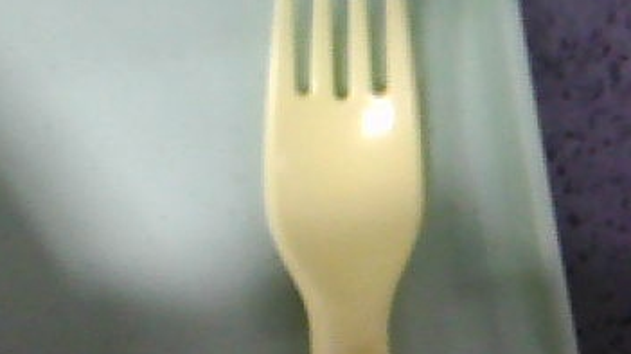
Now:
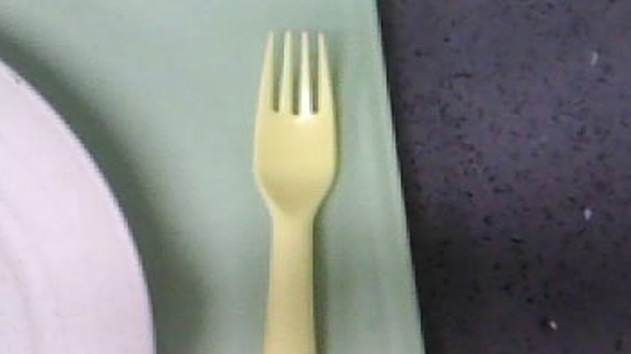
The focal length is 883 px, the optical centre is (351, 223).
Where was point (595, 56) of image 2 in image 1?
out of view
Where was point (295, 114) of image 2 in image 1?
[341, 97]
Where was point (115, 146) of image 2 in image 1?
out of view
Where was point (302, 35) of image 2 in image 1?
out of view
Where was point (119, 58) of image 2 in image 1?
out of view
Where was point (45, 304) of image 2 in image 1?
out of view
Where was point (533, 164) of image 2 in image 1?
out of view
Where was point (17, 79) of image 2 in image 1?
out of view
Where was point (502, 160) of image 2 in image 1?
out of view
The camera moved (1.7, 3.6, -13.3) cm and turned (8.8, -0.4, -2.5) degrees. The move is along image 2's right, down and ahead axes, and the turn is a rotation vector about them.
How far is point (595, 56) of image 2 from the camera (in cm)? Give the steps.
Match in image 1: out of view, so can't triangulate
Estimated depth ~ 29.3 cm
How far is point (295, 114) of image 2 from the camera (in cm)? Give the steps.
Match in image 1: (341, 97)
Lens distortion: small
Without the rotation = (341, 97) rotated by (-8.8, 0.4, 2.5) degrees = (350, 233)
Shift in y = 233 - 114 = 119 px
Pixels from centre = 233 - 223 = 10 px
Depth = (focal length * move down - pixels from centre * move ahead) / shift = (883 * 3.6 - 10 * (-13.3)) / 119 = (3178.8 - (-133)) / 119 = 3311.8 / 119 = 27.8 cm
